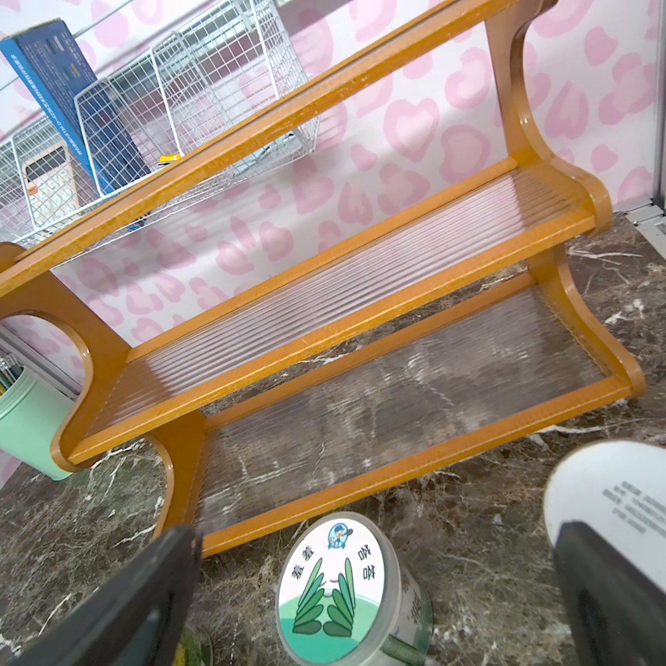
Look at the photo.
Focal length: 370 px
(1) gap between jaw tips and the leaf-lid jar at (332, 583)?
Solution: 17.8cm.
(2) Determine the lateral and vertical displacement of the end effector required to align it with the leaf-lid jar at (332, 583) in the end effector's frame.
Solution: 2.6cm left, 15.4cm down.
